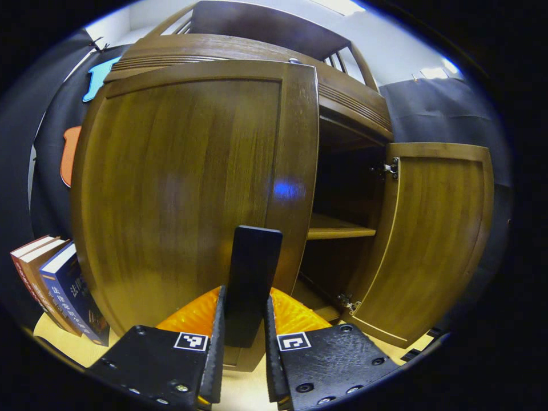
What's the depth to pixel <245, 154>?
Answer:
130 mm
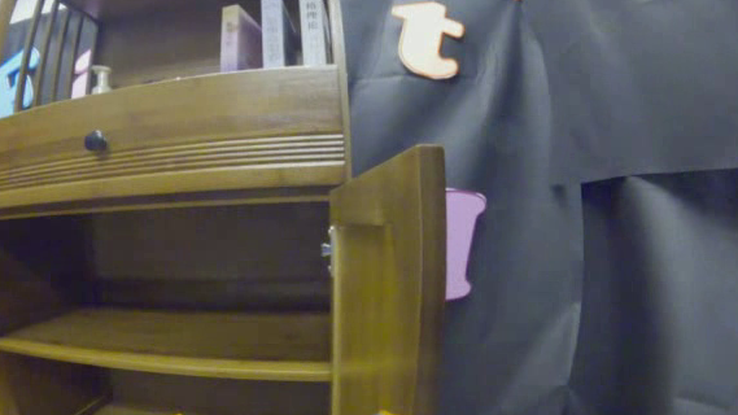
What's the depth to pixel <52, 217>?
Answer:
624 mm
